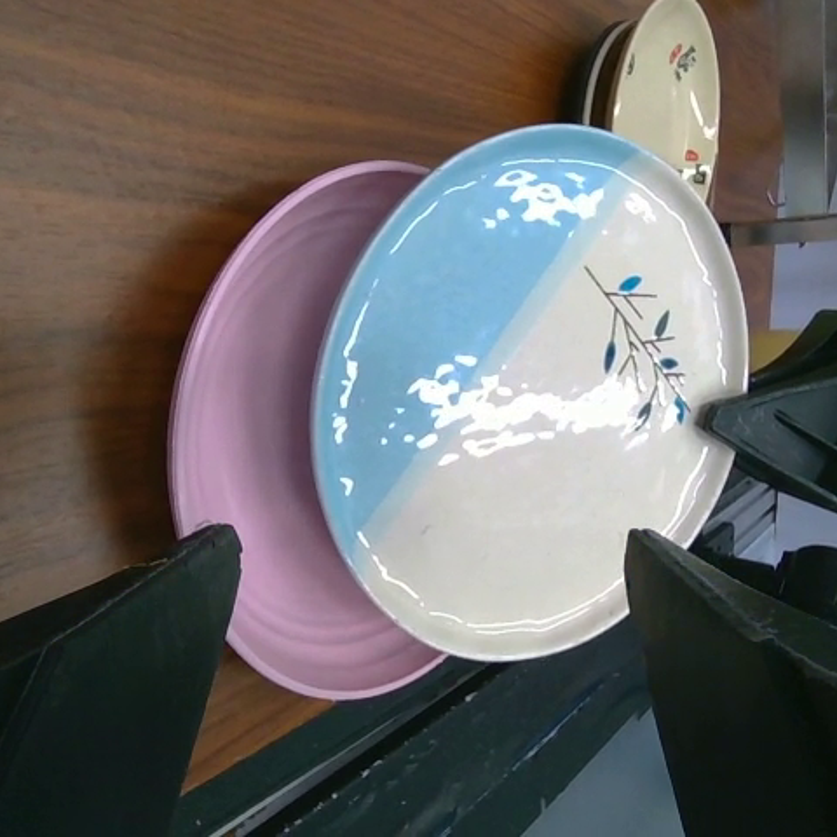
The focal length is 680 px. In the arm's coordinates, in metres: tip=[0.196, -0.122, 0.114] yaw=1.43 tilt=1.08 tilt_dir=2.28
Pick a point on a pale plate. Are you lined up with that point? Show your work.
Pale plate: pixel (536, 326)
Going straight down, the gripper lands at: (200, 481)
Gap right in the image ≈ 0.118 m
Gap up in the image ≈ 0.049 m
Image right, in the arm's axes = (cos(yaw), sin(yaw)) = (cos(1.43), sin(1.43)) = (0.140, 0.990)
Image up, in the arm's axes = (-sin(yaw), cos(yaw)) = (-0.990, 0.140)
Move = gap right * image right + gap up * image up = 0.118 * (0.140, 0.990) + 0.049 * (-0.990, 0.140) = (-0.032, 0.124) m
New position = tip + move = (0.196, -0.122) + (-0.032, 0.124) = (0.164, 0.002) m
Distance to move = sqrt((-0.032)^2 + 0.124^2) = 0.128 m
Lined up (within 0.02 m)? 0.128 >= 0.02, so no
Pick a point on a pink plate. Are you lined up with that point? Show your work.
Pink plate: pixel (307, 628)
Going straight down, the gripper lands at: (200, 481)
Gap right in the image ≈ 0.042 m
Gap up in the image ≈ -0.062 m
Image right, in the arm's axes = (cos(yaw), sin(yaw)) = (cos(1.43), sin(1.43)) = (0.140, 0.990)
Image up, in the arm's axes = (-sin(yaw), cos(yaw)) = (-0.990, 0.140)
Move = gap right * image right + gap up * image up = 0.042 * (0.140, 0.990) + (-0.062) * (-0.990, 0.140) = (0.067, 0.033) m
New position = tip + move = (0.196, -0.122) + (0.067, 0.033) = (0.263, -0.089) m
Distance to move = sqrt(0.067^2 + 0.033^2) = 0.075 m
Lined up (within 0.02 m)? 0.075 >= 0.02, so no
